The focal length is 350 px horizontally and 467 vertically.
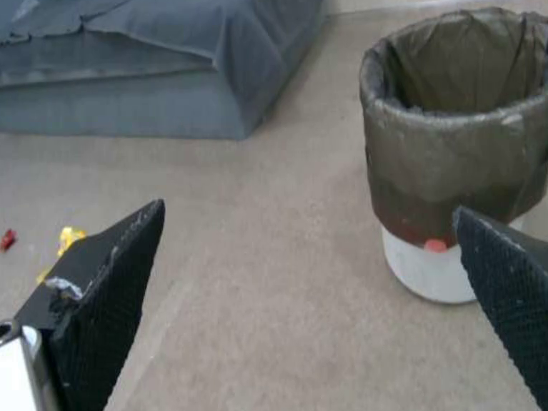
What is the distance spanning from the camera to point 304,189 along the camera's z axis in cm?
80.1

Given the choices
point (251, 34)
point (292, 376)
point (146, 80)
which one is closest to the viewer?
point (292, 376)

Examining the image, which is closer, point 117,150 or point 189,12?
point 189,12

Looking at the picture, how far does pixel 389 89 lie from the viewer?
0.54 metres

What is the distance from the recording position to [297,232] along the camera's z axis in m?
0.72

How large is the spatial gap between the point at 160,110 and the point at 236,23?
0.37 metres

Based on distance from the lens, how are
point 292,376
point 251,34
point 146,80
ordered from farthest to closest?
point 146,80 → point 251,34 → point 292,376

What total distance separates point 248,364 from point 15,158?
1.31 meters

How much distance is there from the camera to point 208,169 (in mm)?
950

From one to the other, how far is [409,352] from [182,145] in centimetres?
79.3

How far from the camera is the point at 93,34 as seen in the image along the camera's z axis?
1.01m

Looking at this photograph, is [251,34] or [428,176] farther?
[251,34]

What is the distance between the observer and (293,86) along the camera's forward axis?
1171 mm

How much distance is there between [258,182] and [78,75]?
2.290ft

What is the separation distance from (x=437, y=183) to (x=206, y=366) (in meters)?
0.40

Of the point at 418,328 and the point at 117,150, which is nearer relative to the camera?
the point at 418,328

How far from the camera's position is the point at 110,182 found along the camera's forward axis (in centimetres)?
104.6

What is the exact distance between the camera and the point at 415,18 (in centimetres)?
130.9

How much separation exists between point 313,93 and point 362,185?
405 mm

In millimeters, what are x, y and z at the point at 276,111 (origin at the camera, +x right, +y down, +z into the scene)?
(8, -212, 1084)

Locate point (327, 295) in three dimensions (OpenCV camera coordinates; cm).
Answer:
(9.1, 11.5, 59.6)

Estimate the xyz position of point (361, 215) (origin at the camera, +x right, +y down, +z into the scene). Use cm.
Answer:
(17.4, 1.6, 70.7)

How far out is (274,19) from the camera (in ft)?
3.23
